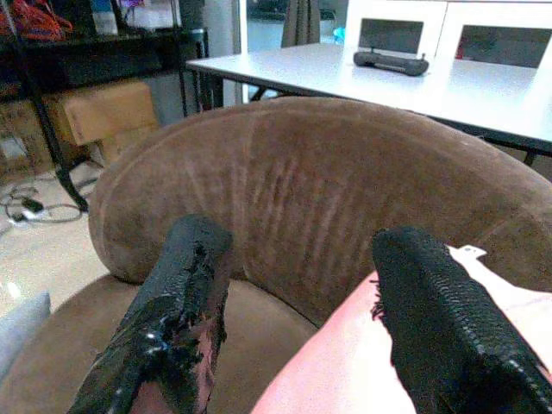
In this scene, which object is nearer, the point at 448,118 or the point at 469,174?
the point at 469,174

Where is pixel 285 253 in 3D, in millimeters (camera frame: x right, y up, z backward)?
(12, -85, -632)

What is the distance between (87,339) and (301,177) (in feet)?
1.489

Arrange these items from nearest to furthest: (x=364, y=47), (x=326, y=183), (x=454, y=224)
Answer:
1. (x=454, y=224)
2. (x=326, y=183)
3. (x=364, y=47)

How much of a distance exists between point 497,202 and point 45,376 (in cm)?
68.5

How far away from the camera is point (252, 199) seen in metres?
0.655

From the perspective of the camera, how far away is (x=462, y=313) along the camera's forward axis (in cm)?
6.2

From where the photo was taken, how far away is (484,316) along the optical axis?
0.200ft

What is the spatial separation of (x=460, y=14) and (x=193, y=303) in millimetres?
1282

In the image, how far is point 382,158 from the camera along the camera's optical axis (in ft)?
1.740

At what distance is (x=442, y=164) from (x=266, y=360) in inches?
15.89

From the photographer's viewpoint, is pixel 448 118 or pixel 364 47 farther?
pixel 364 47

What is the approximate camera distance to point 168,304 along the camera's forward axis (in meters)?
0.061

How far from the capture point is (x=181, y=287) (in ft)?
0.213

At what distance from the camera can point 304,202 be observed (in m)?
0.599

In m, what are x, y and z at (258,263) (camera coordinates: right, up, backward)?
(-0.039, -0.113, -0.682)

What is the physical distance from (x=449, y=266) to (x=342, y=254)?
48.6 centimetres

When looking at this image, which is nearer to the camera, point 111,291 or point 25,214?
point 111,291

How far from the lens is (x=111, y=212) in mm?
642

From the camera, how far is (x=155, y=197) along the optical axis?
652mm

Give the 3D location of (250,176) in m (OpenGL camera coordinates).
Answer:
(-0.052, 0.055, -0.652)

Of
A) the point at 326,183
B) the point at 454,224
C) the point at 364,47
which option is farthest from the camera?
the point at 364,47

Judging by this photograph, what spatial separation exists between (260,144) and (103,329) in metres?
0.426
